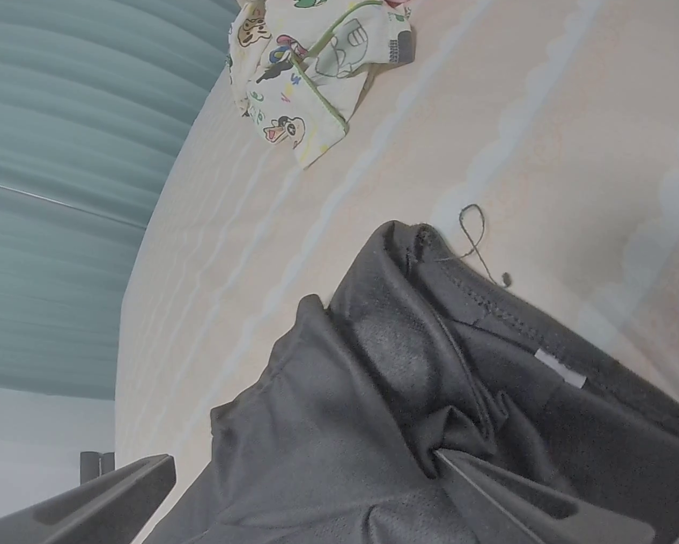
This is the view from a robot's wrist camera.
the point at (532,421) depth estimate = 7.5 centimeters.
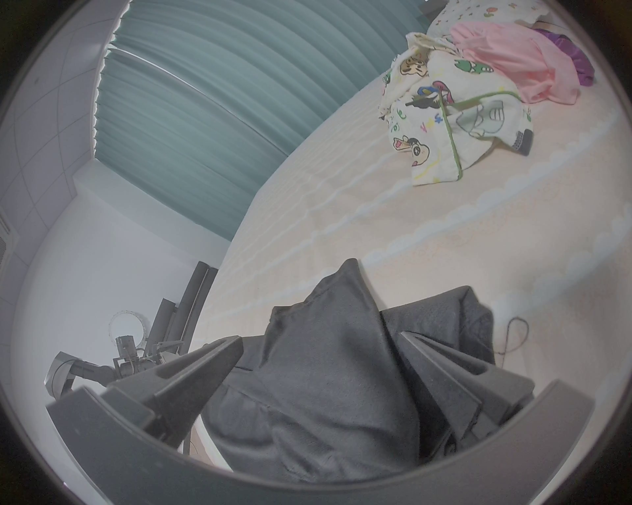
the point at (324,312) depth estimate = 15.0 centimeters.
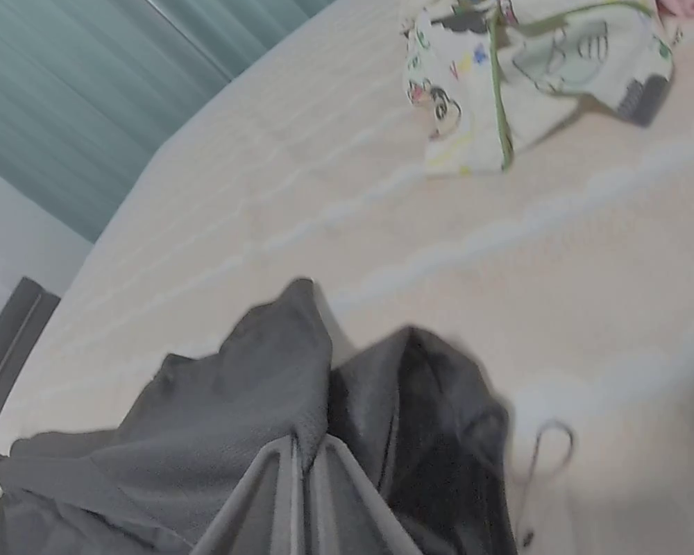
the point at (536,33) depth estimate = 15.1 centimeters.
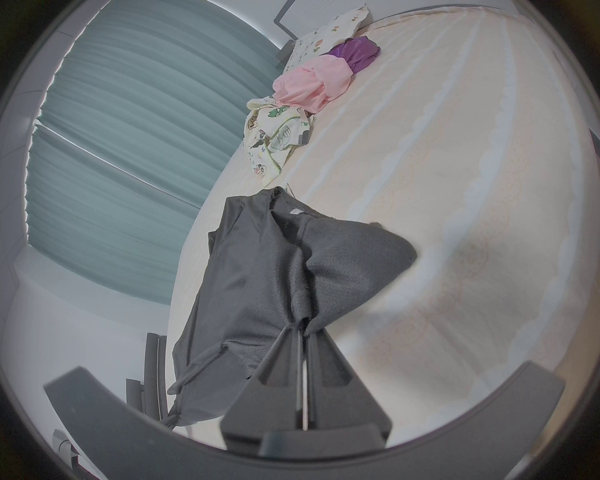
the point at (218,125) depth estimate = 118.1 centimeters.
